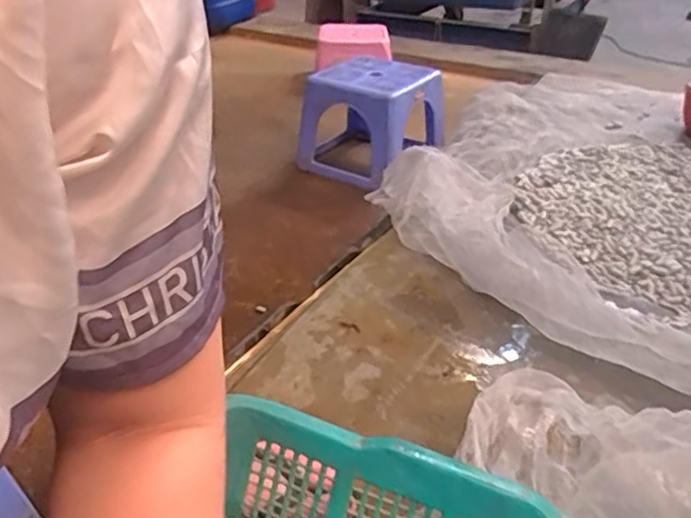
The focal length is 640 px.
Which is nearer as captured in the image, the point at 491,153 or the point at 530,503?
the point at 530,503

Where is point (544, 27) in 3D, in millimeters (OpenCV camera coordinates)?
(664, -770, 2135)

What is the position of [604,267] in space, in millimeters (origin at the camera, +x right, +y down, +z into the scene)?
(339, 12, 840)

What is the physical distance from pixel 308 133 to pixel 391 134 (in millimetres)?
199

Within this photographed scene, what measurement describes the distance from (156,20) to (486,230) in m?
0.680

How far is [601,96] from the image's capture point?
1409 mm

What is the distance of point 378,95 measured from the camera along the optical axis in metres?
1.269

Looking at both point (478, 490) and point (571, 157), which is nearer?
point (478, 490)

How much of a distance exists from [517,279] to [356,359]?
217 mm

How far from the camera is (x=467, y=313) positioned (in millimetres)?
819

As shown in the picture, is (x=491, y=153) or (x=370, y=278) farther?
(x=491, y=153)

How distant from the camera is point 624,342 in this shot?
0.703m

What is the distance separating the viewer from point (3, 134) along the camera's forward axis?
171mm

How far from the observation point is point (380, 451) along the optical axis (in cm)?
43.7

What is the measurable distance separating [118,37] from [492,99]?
49.20 inches

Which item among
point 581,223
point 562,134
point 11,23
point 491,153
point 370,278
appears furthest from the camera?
point 562,134

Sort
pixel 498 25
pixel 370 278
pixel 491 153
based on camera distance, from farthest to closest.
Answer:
pixel 498 25, pixel 491 153, pixel 370 278

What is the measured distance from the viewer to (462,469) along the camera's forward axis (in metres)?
0.422

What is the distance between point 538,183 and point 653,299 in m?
0.318

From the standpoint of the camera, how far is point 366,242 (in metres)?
0.925

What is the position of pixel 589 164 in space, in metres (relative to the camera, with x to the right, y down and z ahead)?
(0.423, -0.165, 1.113)

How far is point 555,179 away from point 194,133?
3.030 ft

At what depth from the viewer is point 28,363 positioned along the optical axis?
21.4cm
